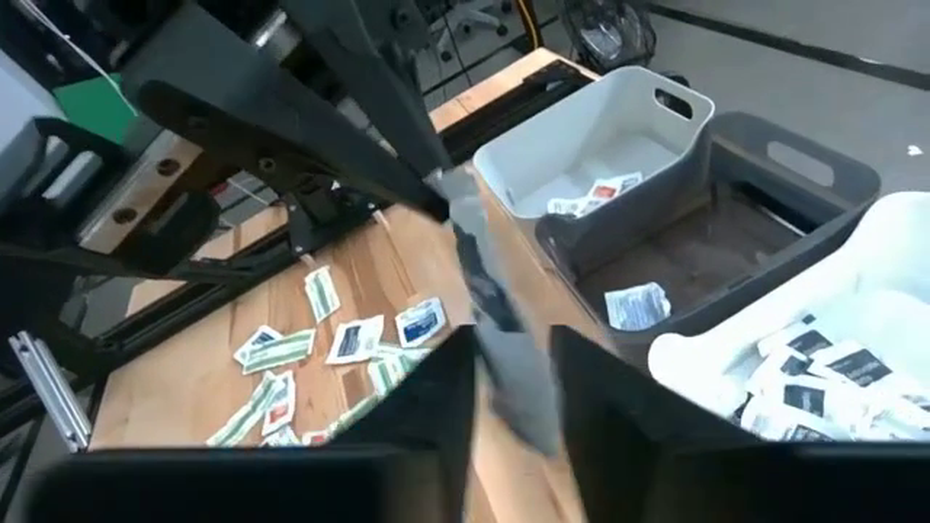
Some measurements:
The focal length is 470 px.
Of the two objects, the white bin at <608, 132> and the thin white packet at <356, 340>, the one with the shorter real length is the thin white packet.
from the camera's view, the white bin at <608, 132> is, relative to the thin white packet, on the right.
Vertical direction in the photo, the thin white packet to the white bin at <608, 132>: up.
